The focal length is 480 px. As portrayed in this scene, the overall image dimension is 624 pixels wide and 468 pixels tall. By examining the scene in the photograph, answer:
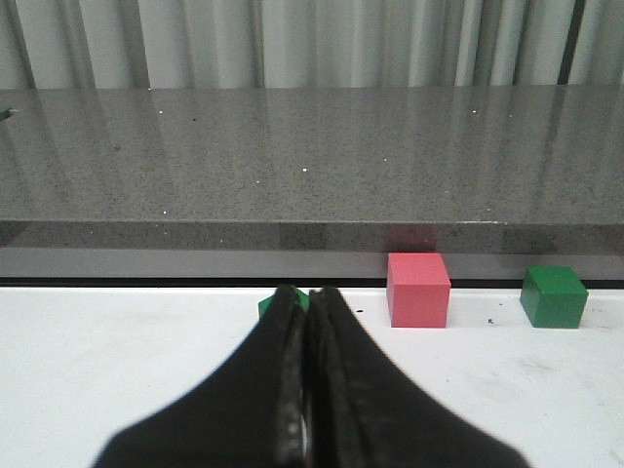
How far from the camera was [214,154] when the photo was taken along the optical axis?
759 millimetres

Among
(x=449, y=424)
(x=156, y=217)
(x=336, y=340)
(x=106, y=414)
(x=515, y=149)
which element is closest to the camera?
(x=449, y=424)

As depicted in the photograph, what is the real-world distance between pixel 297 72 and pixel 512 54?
48.0cm

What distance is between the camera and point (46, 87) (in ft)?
3.842

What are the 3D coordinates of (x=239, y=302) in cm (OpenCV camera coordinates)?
(-8.9, 11.0, 58.1)

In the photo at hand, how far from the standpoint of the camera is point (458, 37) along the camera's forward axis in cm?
106.7

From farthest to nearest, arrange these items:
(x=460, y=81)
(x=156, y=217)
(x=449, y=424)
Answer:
1. (x=460, y=81)
2. (x=156, y=217)
3. (x=449, y=424)

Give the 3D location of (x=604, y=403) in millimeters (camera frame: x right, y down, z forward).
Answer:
(267, 174, 439)

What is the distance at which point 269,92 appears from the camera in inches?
43.37

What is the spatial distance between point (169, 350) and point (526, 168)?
1.734ft

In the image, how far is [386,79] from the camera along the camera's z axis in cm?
113.6

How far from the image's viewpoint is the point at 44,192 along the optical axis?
64.6 cm

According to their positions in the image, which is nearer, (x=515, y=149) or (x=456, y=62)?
(x=515, y=149)

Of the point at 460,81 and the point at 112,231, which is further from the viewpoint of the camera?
the point at 460,81

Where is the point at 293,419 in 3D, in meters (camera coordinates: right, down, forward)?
(-0.003, 0.029, 0.068)

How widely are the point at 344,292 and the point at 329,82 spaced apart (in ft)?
2.247

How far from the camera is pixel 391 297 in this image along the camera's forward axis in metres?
0.528

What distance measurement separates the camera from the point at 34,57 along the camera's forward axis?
44.70 inches

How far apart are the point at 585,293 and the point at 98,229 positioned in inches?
21.69

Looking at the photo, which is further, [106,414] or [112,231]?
[112,231]

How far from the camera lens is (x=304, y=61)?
3.660ft

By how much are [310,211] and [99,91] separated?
802 millimetres

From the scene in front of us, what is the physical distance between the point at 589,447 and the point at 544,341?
0.125 m
